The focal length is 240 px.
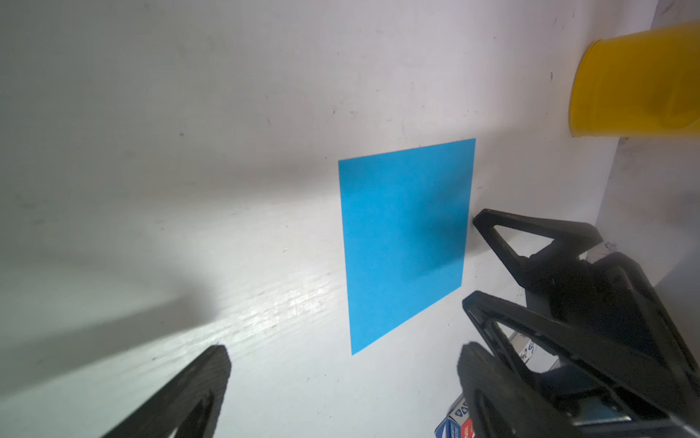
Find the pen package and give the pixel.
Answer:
[452,426]

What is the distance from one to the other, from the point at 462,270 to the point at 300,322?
0.151m

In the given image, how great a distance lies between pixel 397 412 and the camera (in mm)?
213

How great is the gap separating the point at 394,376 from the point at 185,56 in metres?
0.224

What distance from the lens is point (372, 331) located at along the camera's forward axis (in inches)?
6.61

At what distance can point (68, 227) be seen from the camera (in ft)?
0.249

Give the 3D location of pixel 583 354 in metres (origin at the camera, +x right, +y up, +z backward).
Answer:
(0.117, -0.064, -0.120)

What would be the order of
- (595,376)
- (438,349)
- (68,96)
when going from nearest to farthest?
(68,96)
(595,376)
(438,349)

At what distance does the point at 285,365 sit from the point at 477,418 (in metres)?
0.093

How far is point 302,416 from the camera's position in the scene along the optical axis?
150mm

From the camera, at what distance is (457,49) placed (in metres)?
0.146

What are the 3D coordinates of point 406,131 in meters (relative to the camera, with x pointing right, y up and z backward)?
(0.035, 0.045, -0.140)

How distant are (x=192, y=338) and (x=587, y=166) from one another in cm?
47.2

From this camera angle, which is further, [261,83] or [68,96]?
[261,83]

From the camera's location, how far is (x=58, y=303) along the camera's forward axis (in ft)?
0.259

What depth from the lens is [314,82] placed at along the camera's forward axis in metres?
0.105

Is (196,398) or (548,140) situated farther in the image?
(548,140)

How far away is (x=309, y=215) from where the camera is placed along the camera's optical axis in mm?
120
